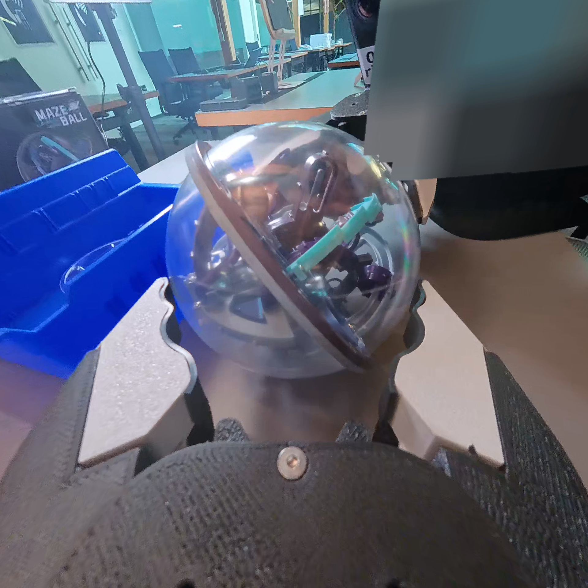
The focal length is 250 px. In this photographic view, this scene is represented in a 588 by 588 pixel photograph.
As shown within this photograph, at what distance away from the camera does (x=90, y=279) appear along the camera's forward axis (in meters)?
0.150

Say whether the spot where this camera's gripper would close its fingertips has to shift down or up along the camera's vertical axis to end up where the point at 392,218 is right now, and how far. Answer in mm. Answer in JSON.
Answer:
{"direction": "up", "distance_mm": 20}

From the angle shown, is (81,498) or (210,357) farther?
(210,357)

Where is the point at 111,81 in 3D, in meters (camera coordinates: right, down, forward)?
(-3.130, -3.634, 4.227)

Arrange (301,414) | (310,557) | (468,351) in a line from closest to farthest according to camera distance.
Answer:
(310,557) → (468,351) → (301,414)

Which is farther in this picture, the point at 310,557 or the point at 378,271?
the point at 378,271

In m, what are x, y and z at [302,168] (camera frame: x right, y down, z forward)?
(0.004, -0.056, 0.110)

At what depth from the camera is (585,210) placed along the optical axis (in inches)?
11.88

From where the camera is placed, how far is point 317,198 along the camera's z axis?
10.8 centimetres

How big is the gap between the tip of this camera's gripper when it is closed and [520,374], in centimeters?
18.5

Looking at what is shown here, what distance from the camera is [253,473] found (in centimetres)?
4.9

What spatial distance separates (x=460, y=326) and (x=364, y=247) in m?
0.049

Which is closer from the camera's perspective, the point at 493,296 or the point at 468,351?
the point at 468,351

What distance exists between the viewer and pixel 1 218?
25.5 centimetres

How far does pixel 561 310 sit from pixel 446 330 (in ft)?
0.722

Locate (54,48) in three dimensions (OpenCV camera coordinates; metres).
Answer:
(-3.332, -3.408, 3.425)

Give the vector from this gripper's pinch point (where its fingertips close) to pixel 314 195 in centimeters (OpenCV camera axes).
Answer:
(0.9, -2.9, -4.5)

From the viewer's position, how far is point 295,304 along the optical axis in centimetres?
8.7

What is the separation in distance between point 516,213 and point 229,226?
36.7 cm

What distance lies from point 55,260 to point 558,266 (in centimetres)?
56.7

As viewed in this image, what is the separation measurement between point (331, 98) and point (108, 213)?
27.77 inches

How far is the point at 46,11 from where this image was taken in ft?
10.679

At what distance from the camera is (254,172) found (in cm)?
10.7

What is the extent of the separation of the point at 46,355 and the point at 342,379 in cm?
18.5

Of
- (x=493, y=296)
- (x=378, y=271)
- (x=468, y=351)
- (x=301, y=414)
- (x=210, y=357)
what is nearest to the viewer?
(x=468, y=351)

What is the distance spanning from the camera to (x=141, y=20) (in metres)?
4.373

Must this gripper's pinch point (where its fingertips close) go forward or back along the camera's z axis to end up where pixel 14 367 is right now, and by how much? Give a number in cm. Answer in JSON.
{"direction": "forward", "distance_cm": 7.1}
